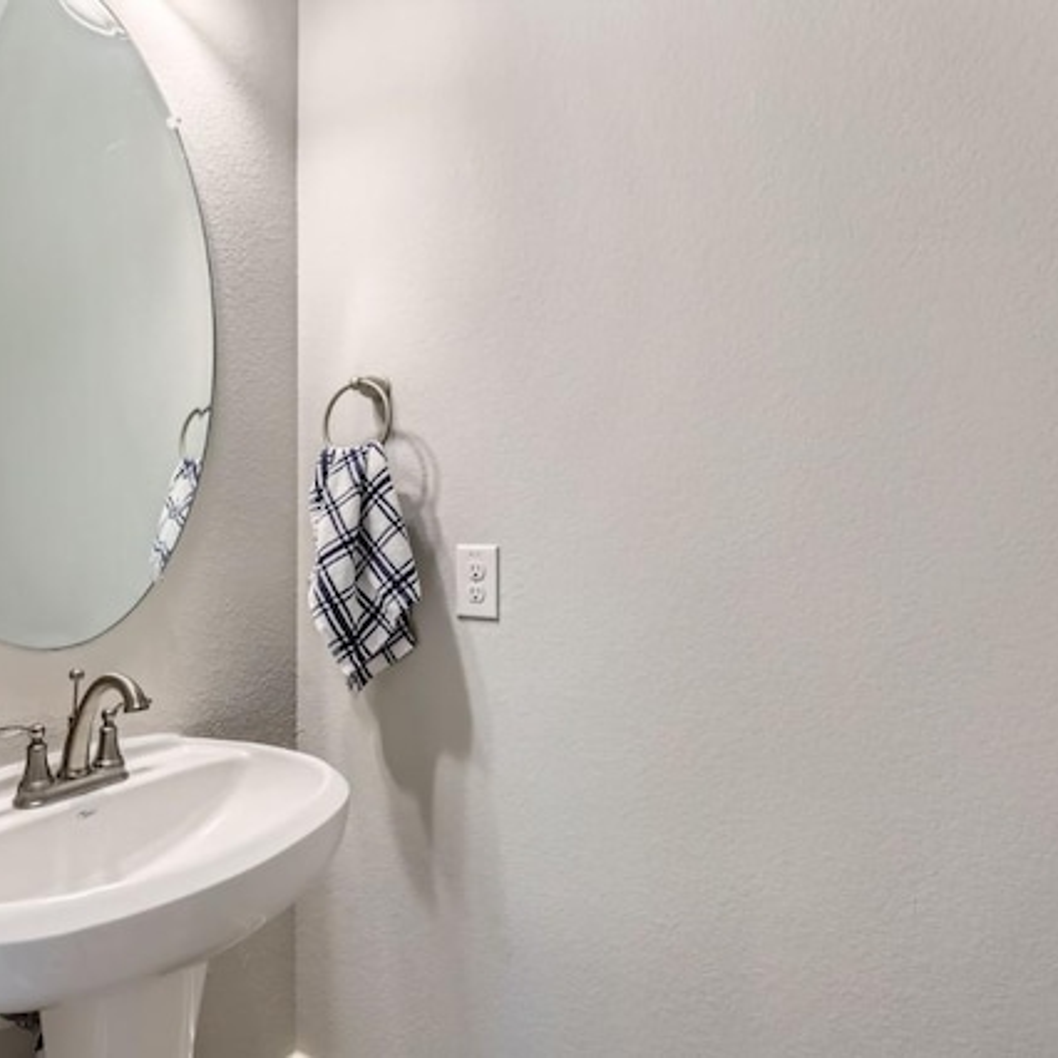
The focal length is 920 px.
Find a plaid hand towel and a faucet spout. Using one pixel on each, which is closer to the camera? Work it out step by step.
Plaid hand towel: pixel (361, 562), depth ≈ 140.9 cm
Faucet spout: pixel (88, 718), depth ≈ 123.7 cm
Depths: 123.7 < 140.9
Closer to the camera: faucet spout
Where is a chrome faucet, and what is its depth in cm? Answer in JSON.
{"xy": [75, 743], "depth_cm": 118.5}
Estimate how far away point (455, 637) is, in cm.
141.0
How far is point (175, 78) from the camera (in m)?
1.41
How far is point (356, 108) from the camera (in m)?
1.54
